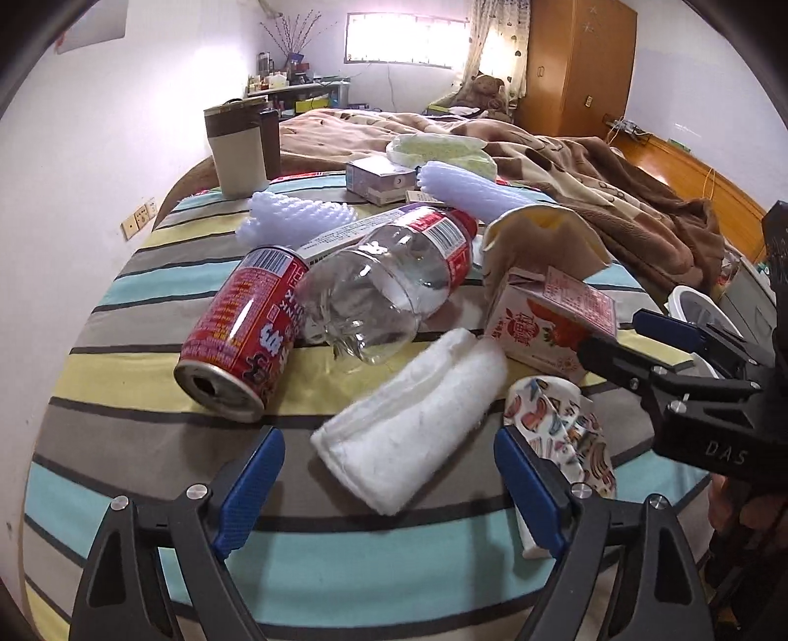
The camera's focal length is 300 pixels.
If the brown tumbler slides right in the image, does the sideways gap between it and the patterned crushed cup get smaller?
Yes.
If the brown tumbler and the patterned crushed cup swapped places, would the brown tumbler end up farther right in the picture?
Yes.
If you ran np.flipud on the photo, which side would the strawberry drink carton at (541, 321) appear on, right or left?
Right.
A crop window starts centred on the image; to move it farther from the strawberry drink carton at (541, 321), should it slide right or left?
Left.
